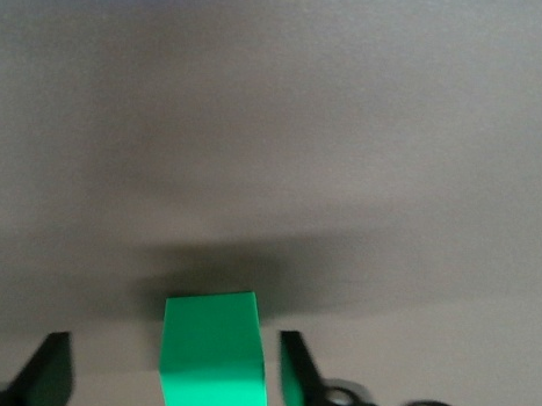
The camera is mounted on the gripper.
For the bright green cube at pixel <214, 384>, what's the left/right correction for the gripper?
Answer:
right by 1.4 centimetres
